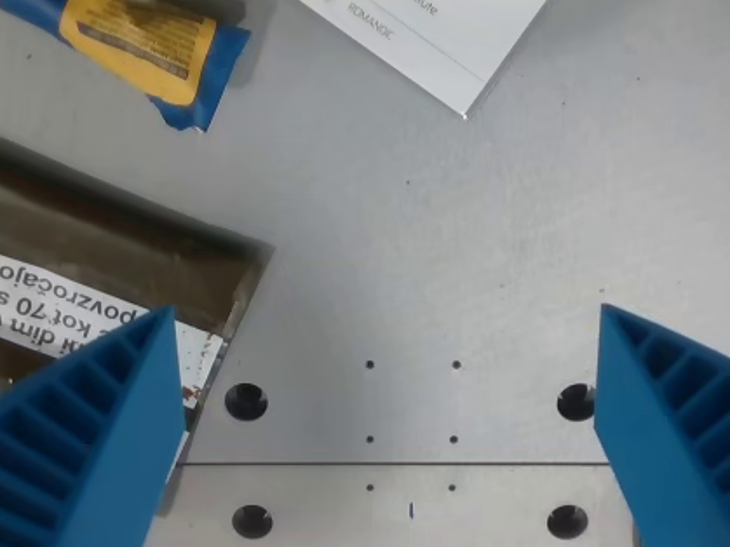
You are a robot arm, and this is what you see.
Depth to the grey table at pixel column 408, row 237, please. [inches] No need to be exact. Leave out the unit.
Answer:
16
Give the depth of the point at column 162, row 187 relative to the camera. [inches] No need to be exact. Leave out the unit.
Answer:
16
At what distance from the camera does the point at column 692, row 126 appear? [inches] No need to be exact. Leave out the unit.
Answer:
16
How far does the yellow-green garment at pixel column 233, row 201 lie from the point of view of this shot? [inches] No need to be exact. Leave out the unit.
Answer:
Not found.
